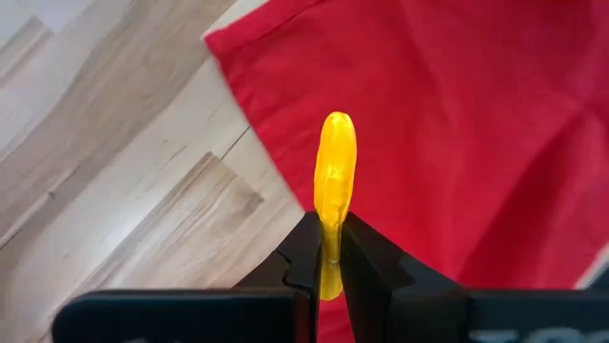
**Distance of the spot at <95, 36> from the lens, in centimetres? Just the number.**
14.8

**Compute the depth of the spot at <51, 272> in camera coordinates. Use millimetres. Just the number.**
161

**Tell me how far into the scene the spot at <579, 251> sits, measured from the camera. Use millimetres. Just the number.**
240

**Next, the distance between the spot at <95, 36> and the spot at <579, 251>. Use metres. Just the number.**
0.354

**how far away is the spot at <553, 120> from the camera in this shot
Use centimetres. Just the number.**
21.0

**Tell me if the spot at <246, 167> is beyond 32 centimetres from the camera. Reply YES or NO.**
NO

